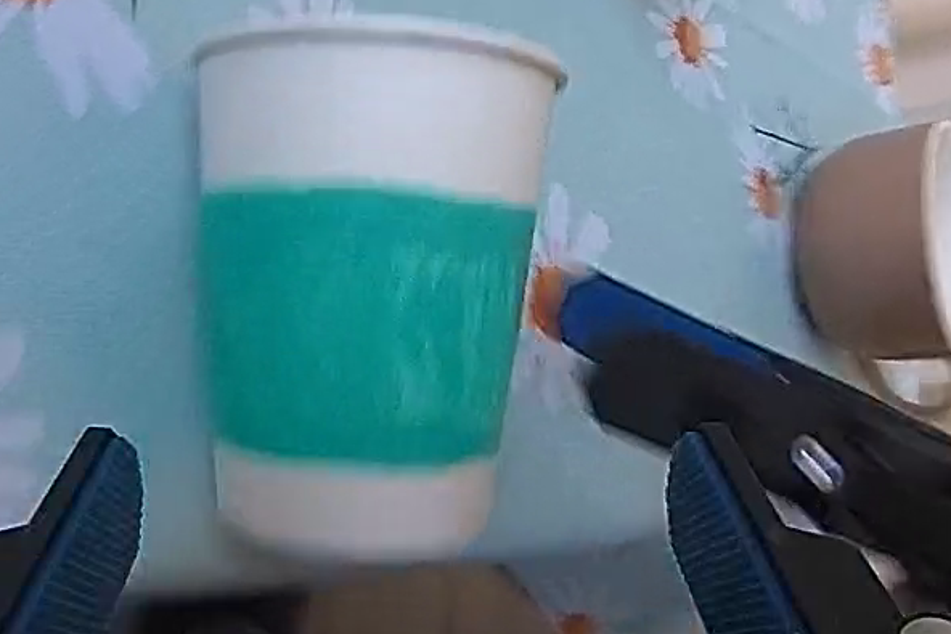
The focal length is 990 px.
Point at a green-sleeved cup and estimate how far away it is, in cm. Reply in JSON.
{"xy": [375, 154], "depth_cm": 16.6}
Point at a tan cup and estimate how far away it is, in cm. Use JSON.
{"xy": [892, 241], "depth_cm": 34.9}
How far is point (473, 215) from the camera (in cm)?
17.2
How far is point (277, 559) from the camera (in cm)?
20.7
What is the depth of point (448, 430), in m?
0.175
